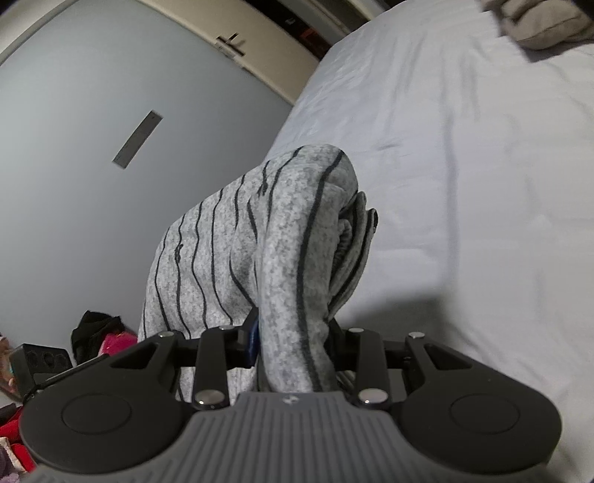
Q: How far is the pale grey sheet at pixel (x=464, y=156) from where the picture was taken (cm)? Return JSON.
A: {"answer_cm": 31.0}
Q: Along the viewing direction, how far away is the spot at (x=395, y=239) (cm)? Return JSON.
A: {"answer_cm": 34.6}
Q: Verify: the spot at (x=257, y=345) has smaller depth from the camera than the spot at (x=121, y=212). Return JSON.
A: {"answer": true}
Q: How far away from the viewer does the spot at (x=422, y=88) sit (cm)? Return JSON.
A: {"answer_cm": 44.4}
